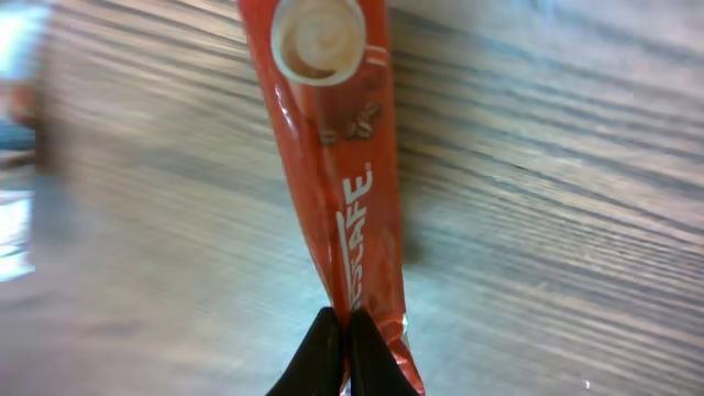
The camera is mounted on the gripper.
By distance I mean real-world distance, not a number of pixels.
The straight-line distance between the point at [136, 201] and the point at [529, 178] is 14 cm.
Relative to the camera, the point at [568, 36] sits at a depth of 9 cm.
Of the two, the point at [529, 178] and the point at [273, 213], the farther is the point at [273, 213].
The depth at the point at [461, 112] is 10 cm.
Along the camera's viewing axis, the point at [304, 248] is 13 cm out.
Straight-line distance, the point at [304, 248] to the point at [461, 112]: 7 cm.
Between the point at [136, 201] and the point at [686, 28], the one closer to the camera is the point at [686, 28].
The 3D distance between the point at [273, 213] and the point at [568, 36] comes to 10 cm.
